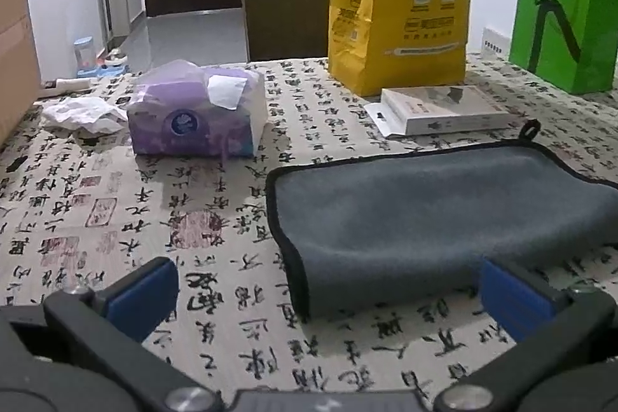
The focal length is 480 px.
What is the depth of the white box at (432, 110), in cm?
58.5
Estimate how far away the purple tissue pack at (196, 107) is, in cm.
48.5
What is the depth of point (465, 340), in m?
0.274
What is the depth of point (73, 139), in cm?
51.1
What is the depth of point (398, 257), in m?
0.306
